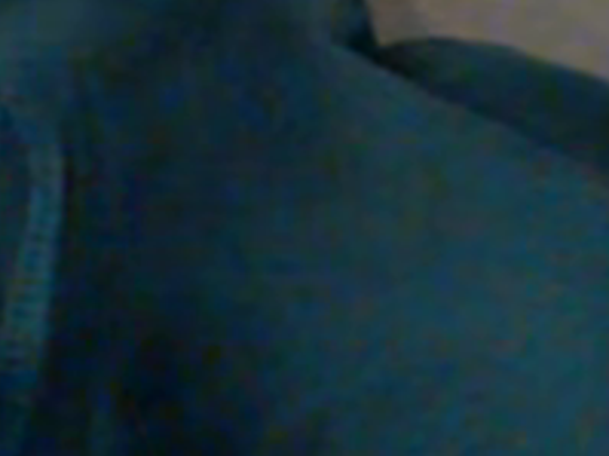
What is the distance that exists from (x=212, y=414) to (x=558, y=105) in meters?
0.133

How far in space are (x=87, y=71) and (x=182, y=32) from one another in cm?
2.5

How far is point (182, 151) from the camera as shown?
234 mm

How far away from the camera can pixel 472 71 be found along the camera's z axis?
0.921 feet

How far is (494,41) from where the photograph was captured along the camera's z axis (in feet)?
0.951

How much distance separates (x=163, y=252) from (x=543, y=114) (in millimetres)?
117

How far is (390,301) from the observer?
24.9 centimetres

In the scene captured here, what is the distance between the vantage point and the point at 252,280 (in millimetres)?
236

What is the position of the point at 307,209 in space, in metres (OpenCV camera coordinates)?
(0.000, -0.005, 0.244)

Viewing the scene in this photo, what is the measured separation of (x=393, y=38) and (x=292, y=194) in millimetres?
60

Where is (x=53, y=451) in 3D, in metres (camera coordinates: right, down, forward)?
(-0.054, 0.048, 0.213)

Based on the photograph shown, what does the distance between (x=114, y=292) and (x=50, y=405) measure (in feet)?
0.093

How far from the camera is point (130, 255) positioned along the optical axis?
0.740 feet

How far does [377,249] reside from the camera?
0.250 meters

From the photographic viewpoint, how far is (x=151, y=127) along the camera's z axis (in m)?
0.231

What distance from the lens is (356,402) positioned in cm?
24.0

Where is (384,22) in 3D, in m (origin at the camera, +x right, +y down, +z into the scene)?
(0.021, -0.056, 0.275)

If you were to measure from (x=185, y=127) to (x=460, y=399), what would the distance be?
0.092 metres
